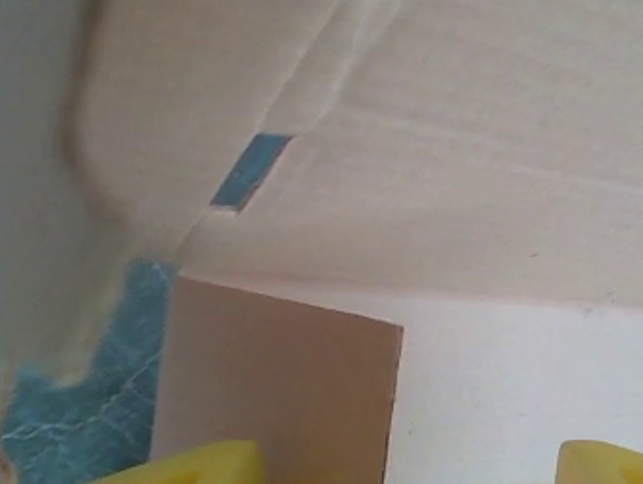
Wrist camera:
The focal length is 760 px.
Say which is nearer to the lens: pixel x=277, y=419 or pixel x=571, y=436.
pixel x=277, y=419
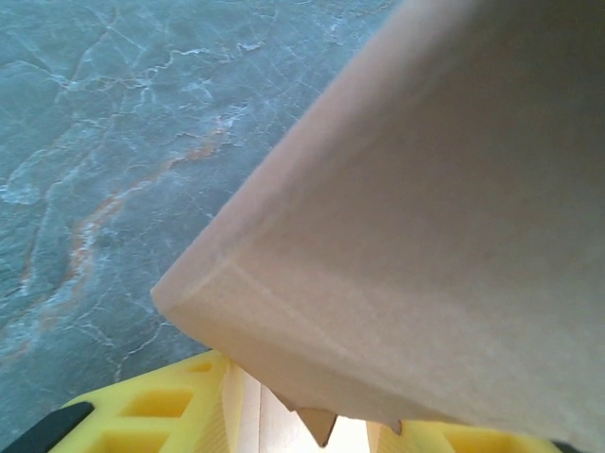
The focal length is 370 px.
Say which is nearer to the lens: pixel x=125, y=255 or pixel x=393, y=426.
pixel x=393, y=426
